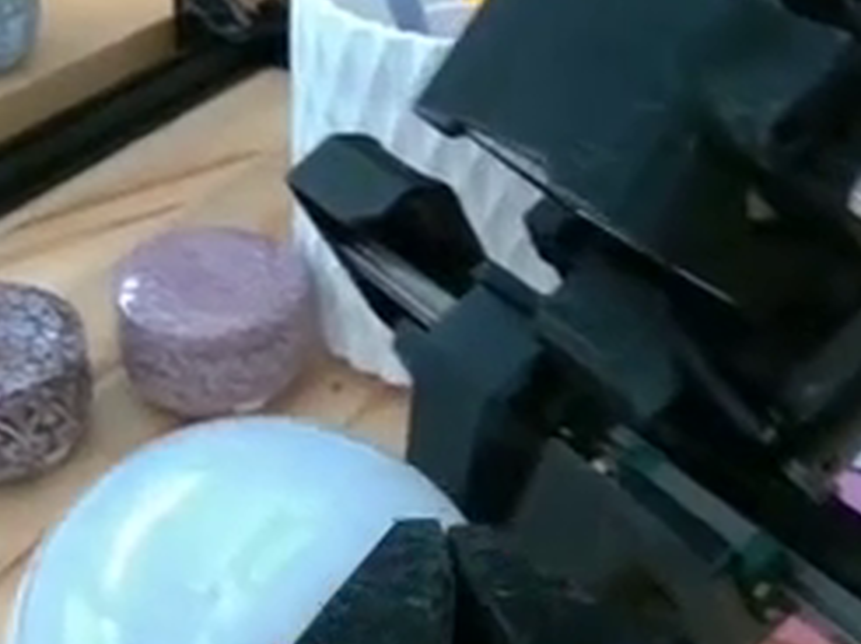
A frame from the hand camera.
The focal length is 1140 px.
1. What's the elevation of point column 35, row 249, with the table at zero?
0.000 meters
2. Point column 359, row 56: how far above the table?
0.113 meters
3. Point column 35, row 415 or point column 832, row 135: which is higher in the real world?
point column 832, row 135
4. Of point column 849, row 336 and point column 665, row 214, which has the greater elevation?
point column 665, row 214
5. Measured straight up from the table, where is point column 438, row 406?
0.110 meters
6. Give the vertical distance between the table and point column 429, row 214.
0.121 meters
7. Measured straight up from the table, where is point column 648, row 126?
0.177 meters
